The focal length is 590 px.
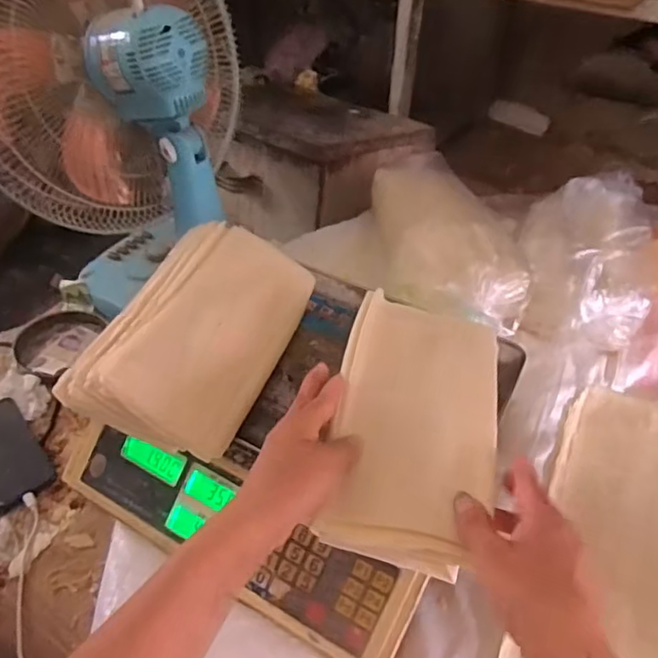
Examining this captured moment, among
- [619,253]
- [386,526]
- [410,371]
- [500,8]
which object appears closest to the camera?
[386,526]

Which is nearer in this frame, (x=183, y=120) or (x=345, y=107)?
(x=183, y=120)

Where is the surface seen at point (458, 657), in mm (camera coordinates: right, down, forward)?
(100, 255, 453)

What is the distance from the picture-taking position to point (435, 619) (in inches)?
18.72

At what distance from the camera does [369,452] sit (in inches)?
16.89

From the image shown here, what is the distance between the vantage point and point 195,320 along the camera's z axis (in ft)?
1.615

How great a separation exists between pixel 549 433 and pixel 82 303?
2.190 feet

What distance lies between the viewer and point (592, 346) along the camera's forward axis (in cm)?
68.6

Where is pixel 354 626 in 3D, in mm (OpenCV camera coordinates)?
(19, 228, 443)

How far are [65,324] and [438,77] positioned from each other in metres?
0.993

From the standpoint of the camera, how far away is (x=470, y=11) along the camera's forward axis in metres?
1.271

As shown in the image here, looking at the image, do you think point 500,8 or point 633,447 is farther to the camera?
point 500,8

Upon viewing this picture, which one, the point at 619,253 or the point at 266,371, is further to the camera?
the point at 619,253

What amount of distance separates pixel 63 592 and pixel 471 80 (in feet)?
4.142

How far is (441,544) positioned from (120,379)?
252 mm

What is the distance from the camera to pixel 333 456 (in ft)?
1.258

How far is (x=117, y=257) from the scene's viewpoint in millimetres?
904

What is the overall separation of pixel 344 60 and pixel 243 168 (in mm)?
699

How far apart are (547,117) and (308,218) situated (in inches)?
26.24

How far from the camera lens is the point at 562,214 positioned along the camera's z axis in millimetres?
773

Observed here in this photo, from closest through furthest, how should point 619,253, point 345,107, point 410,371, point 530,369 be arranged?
1. point 410,371
2. point 530,369
3. point 619,253
4. point 345,107

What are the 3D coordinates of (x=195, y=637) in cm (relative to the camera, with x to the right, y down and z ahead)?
(-7.7, 17.9, 32.7)

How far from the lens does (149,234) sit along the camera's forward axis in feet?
3.066
